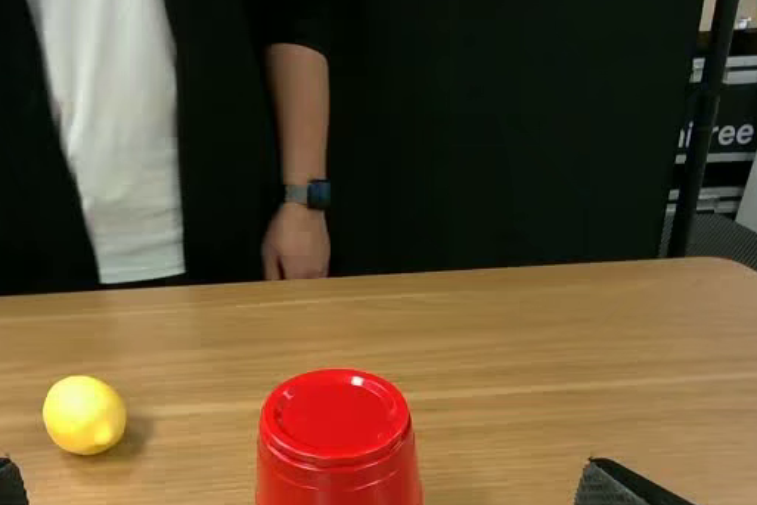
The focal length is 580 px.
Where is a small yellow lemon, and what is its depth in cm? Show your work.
Pixel: (83, 414)
Edges: (42, 415), (126, 415)
Apparent size = 126 − 42 = 84 px
Actual size ≈ 5.5 cm
Distance from the camera = focal length × actual size / apparent size = 580 × 5.5 / 84 = 38.0 cm
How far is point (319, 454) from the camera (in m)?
0.217
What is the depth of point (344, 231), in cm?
77.3
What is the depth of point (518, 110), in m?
0.736
